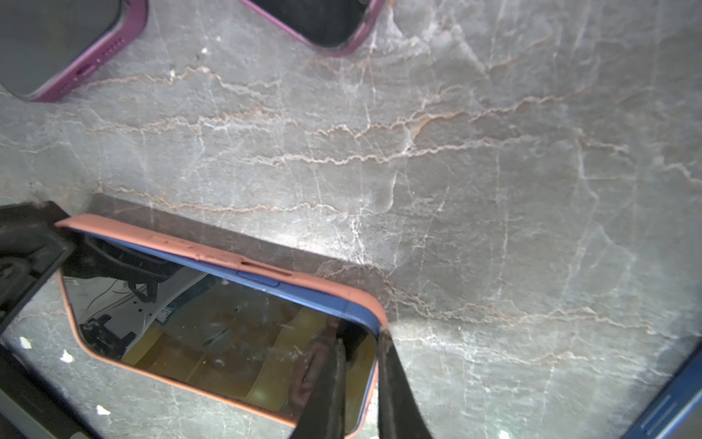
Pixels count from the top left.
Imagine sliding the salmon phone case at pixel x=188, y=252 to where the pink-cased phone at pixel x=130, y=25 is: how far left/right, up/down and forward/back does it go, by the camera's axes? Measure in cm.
0.6 cm to the left / 7.3 cm up / 1.9 cm back
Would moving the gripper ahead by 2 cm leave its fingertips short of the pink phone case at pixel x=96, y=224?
yep
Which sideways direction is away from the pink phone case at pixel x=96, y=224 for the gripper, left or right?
right
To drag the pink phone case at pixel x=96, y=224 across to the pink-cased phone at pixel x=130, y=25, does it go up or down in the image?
up
